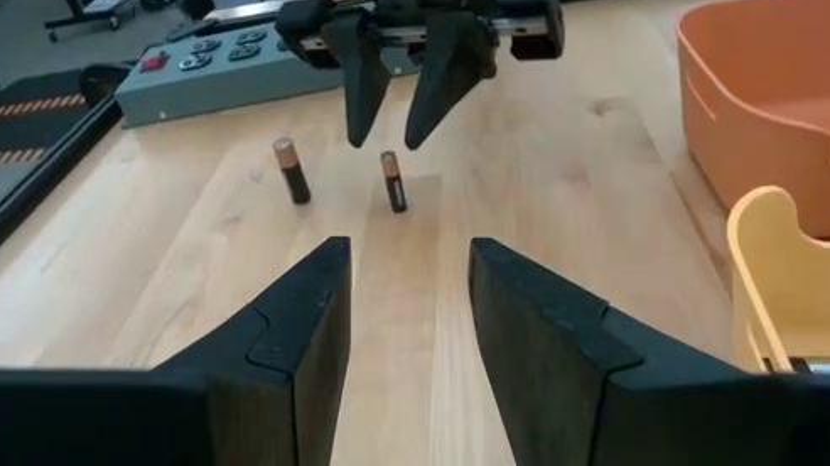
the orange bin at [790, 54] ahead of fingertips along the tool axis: 25 cm
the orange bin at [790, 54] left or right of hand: right
